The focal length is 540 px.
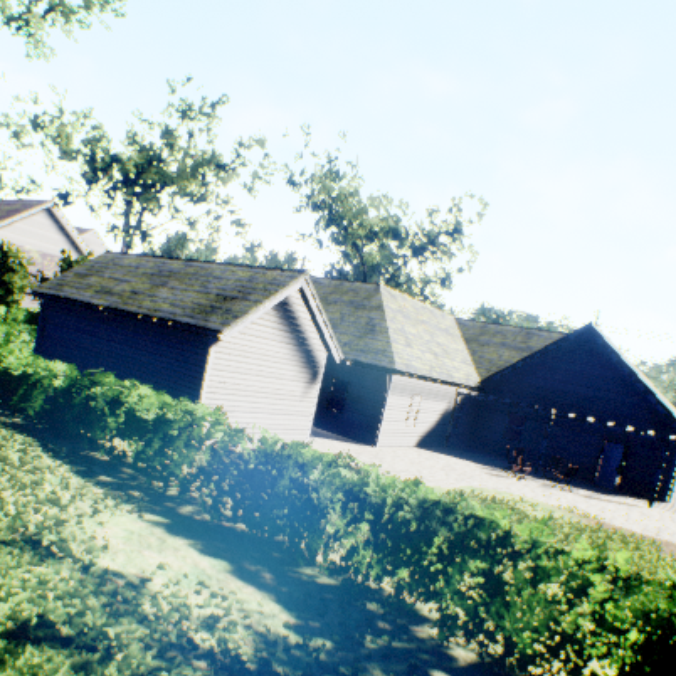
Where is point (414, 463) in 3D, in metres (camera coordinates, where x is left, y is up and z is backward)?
(-3.02, -5.03, -20.92)

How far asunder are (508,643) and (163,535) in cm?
515

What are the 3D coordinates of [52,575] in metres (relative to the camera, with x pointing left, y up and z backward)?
(3.03, -2.53, -5.35)

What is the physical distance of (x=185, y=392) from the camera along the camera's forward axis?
15310 millimetres

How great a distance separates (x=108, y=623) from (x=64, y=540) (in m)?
2.23

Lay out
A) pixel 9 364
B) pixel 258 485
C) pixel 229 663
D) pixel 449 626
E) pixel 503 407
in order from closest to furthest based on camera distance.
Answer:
pixel 229 663, pixel 449 626, pixel 258 485, pixel 9 364, pixel 503 407

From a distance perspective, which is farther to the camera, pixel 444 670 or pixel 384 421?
pixel 384 421

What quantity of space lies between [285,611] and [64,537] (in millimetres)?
2956

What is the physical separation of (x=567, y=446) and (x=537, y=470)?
3.46 metres

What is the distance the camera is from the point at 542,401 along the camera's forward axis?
1137 inches

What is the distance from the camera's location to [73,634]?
4384 millimetres

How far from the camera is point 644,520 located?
1931 cm

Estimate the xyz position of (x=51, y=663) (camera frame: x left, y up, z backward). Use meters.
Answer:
(2.27, -2.57, -3.90)

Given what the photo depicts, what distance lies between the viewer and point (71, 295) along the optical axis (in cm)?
1960

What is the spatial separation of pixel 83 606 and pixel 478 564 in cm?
523

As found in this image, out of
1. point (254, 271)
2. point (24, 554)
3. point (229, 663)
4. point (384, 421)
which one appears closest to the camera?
point (229, 663)

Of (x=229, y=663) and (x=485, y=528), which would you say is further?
(x=485, y=528)

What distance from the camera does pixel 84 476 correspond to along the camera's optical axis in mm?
9961

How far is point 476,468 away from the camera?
23.2 metres

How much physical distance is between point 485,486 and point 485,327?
739 inches

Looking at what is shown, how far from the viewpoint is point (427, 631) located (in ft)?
23.0

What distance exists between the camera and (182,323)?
15476 millimetres

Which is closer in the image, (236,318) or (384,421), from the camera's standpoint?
(236,318)
